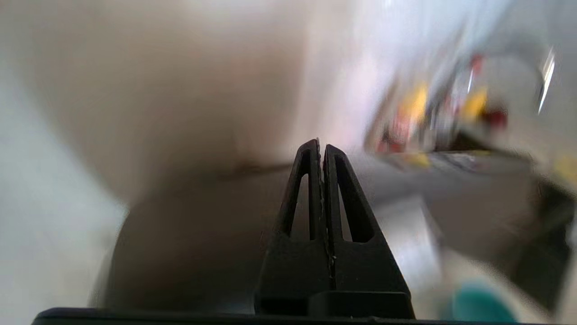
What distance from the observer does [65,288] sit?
1.179 feet

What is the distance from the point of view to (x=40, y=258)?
31.4cm

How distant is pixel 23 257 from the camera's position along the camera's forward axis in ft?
0.984
